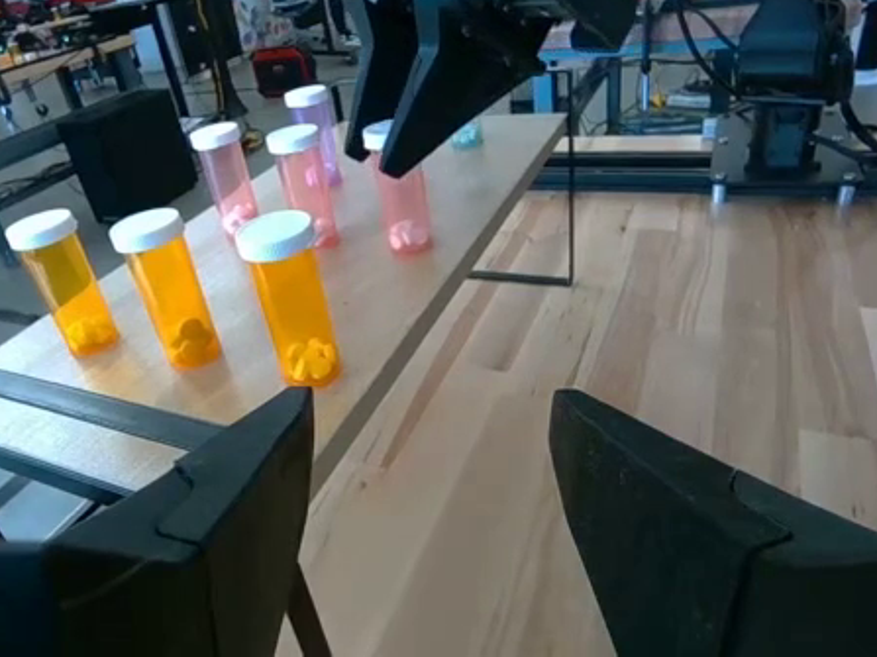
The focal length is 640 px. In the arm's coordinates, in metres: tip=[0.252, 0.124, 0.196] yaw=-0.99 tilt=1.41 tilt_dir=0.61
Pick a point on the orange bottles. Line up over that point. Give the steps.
Orange bottles: at (289, 295)
Going straight down, the gripper lands: below the picture
Offset right in the picture ≈ -0.050 m
Offset up in the picture ≈ 0.107 m
Picture right, in the arm's axes = (cos(yaw), sin(yaw)) = (cos(-0.99), sin(-0.99)) = (0.549, -0.836)
Picture up, in the arm's axes = (-sin(yaw), cos(yaw)) = (0.836, 0.549)
Move = offset right × picture right + offset up × picture up = -0.050 × (0.549, -0.836) + 0.107 × (0.836, 0.549) = (0.062, 0.101) m
Goal = tip + move = (0.252, 0.124) + (0.062, 0.101) = (0.314, 0.225) m
Distance to move = √(0.062² + 0.101²) = 0.119 m
Lined up already (within 0.02 m)? 0.119 ≥ 0.02, so no
